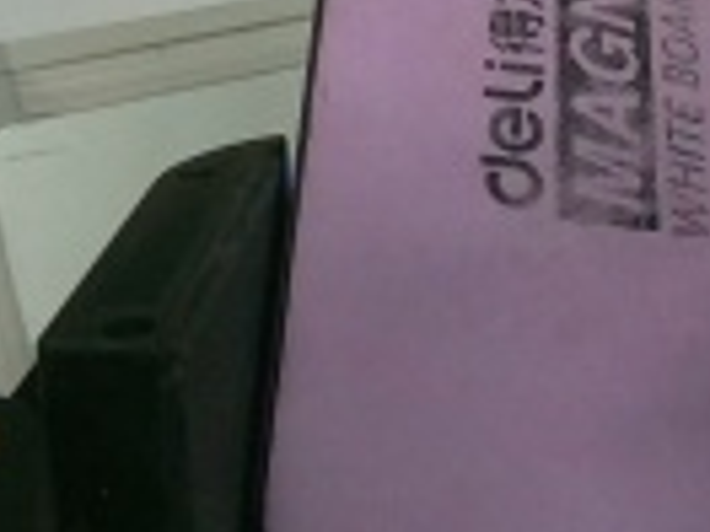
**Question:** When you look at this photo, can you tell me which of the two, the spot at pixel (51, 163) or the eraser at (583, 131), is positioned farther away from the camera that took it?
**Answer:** spot at pixel (51, 163)

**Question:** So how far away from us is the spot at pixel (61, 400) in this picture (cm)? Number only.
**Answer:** 7.3

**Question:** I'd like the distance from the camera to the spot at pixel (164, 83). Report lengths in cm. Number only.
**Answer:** 21.0

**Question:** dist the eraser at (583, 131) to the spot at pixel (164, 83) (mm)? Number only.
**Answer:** 127

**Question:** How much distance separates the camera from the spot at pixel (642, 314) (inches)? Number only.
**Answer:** 3.6

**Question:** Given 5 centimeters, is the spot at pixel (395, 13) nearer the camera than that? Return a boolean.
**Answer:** false

